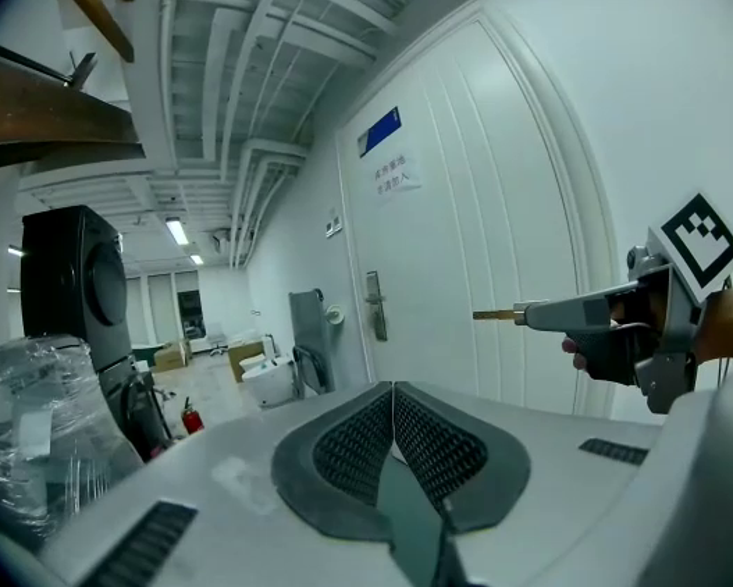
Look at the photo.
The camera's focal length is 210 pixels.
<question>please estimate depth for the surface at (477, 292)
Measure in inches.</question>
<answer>The surface at (477, 292) sits about 23.6in away.</answer>
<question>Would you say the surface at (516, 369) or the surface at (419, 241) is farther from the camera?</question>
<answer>The surface at (419, 241) is more distant.</answer>
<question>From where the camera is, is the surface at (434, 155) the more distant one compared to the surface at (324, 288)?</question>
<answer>Nope.</answer>
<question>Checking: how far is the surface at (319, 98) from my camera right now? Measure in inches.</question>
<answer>I'd estimate 50.4in.</answer>
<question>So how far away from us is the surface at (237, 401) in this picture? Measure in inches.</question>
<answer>107.2in.</answer>
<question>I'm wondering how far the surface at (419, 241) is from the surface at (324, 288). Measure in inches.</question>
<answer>~36.1in</answer>
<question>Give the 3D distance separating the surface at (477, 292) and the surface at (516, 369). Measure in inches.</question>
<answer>I'd say 10.6in.</answer>
